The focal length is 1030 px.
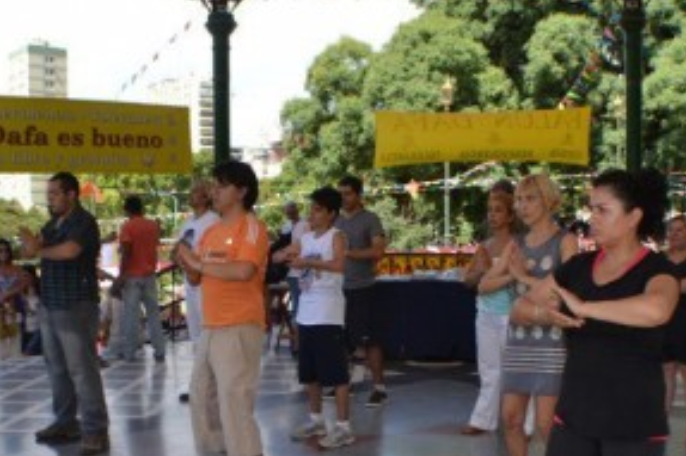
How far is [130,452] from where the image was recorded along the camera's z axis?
22.1ft

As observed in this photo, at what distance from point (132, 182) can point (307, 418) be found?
4842cm

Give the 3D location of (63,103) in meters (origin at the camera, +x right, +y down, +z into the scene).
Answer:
(-2.60, -1.15, 9.63)

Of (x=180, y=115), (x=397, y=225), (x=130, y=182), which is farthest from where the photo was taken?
(x=130, y=182)

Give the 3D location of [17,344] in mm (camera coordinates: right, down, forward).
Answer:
(-3658, 1320, 11443)

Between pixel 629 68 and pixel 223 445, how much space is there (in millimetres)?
6464

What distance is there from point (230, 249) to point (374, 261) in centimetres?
274

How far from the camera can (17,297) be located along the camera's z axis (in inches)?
450

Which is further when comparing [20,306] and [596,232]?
[20,306]

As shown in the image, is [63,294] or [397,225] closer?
[63,294]

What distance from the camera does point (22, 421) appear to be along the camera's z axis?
25.7 feet

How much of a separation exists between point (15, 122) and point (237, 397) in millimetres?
4983

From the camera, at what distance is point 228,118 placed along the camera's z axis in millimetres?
9881

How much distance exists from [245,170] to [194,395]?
1303mm

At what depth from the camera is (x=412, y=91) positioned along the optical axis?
79.3 ft

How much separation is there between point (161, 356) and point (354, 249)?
374cm

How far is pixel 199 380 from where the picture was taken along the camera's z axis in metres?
5.65

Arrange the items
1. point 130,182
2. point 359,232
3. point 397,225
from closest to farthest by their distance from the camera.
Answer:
1. point 359,232
2. point 397,225
3. point 130,182

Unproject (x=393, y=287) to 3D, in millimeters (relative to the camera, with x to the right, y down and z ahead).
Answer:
(502, 605, 10304)

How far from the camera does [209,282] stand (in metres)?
5.39

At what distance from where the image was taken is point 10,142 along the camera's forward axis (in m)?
9.35

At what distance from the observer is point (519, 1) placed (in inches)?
961

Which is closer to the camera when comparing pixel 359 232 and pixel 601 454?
pixel 601 454
